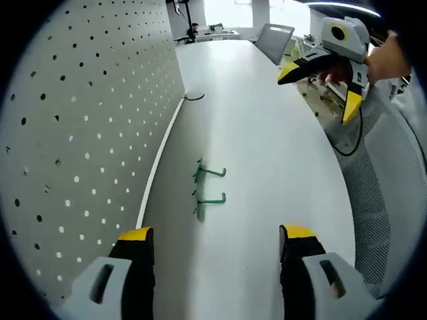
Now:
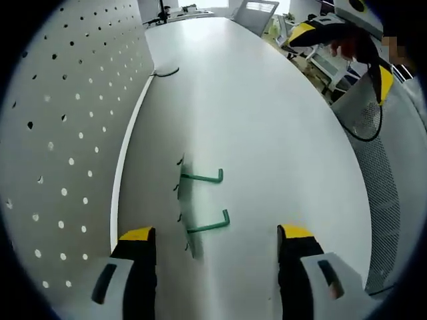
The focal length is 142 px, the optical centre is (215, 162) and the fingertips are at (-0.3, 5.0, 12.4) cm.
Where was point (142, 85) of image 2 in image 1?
[174, 108]
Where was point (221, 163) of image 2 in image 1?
[226, 164]
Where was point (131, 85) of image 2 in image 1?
[162, 103]
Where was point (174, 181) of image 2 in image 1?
[193, 171]
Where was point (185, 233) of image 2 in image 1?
[195, 202]
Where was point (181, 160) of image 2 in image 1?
[200, 159]
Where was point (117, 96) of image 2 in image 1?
[149, 110]
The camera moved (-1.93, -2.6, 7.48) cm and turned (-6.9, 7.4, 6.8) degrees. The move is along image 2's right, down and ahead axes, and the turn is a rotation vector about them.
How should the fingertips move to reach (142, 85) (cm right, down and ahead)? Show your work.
Match in image 1: (174, 108)
Lens distortion: too large to triangulate
Depth by eye ≈ 20.1 cm
Right of the camera ≈ -13.1 cm
Down from the camera ≈ -13.8 cm
From the fingertips = (right, down, depth) − fingertips = (-13.1, -13.8, 20.1) − (-0.3, 5.0, 12.4) = (-12.8, -18.8, 7.7) cm
Would closing now pinch that exact spot? no
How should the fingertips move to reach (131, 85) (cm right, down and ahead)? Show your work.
Match in image 1: (162, 103)
Lens distortion: too large to triangulate
Depth by eye ≈ 16.4 cm
Right of the camera ≈ -12.8 cm
Down from the camera ≈ -11.9 cm
From the fingertips = (right, down, depth) − fingertips = (-12.8, -11.9, 16.4) − (-0.3, 5.0, 12.4) = (-12.5, -16.9, 4.0) cm
Would closing now pinch that exact spot? no
